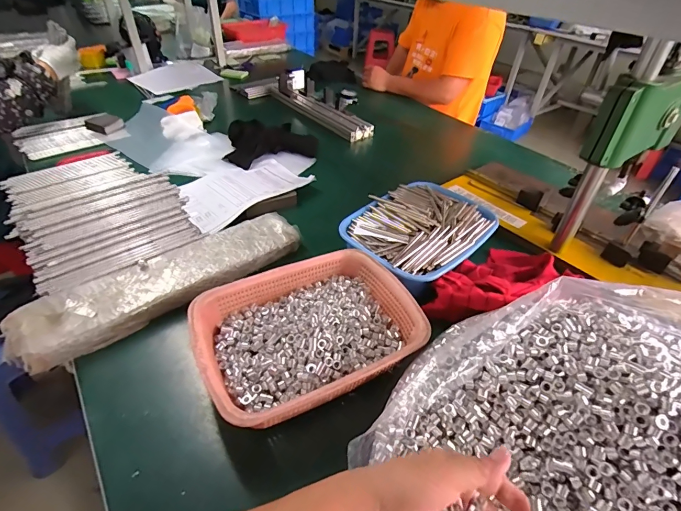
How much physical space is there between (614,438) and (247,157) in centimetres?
87.2

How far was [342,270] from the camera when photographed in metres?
0.617

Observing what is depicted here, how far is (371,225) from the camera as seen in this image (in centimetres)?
66.8

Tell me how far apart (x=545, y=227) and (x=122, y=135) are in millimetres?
1089

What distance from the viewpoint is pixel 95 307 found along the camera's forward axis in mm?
539

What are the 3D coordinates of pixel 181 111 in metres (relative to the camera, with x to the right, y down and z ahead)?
(-0.458, -0.415, 1.071)

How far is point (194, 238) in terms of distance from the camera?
0.668m

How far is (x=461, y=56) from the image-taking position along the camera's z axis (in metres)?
1.252

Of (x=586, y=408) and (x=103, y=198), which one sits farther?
(x=103, y=198)

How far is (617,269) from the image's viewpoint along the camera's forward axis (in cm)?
68.1

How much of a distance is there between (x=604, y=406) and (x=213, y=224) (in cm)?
68.6

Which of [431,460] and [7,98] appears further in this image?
[7,98]

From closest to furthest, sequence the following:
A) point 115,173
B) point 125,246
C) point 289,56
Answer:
point 125,246 < point 115,173 < point 289,56

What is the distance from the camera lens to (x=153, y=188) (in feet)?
2.326

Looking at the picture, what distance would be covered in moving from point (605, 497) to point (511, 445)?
0.282ft

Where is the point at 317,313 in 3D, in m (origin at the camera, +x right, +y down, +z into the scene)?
(-0.032, 0.081, 0.518)

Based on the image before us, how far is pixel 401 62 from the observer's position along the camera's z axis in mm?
1566

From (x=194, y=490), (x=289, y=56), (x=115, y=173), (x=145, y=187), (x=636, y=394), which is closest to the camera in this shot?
(x=636, y=394)

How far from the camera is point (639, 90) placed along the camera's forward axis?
499mm

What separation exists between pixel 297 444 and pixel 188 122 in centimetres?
93.4

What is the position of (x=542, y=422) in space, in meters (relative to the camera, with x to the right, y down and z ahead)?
(0.215, 0.178, 0.394)

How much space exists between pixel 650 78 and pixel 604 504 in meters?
0.528

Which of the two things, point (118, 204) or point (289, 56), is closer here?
point (118, 204)
